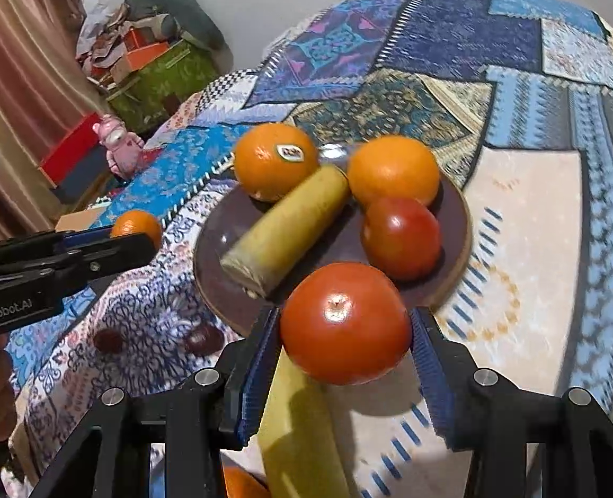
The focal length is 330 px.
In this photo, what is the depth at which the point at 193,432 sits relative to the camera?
5.9 centimetres

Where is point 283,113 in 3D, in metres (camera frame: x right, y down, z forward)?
(-0.033, -0.173, 0.394)

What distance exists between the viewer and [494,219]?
19.2 centimetres

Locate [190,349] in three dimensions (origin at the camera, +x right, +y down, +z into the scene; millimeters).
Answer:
(-74, 63, 192)

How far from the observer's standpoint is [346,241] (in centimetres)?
22.5

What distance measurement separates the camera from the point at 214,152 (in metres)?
0.398

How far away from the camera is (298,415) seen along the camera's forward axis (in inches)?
5.23

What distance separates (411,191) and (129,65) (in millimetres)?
1468

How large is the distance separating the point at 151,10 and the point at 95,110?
0.571m

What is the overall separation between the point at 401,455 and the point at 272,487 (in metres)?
0.062

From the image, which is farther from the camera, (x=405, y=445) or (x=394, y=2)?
(x=394, y=2)

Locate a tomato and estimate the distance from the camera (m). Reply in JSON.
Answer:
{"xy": [346, 322], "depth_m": 0.097}

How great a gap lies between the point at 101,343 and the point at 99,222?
0.214 metres

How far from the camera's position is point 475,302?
16.5 centimetres

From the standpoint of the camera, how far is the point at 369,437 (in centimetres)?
14.0

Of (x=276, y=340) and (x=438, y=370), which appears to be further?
(x=276, y=340)

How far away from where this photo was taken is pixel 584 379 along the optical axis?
0.357 ft

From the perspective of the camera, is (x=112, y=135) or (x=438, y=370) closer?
(x=438, y=370)
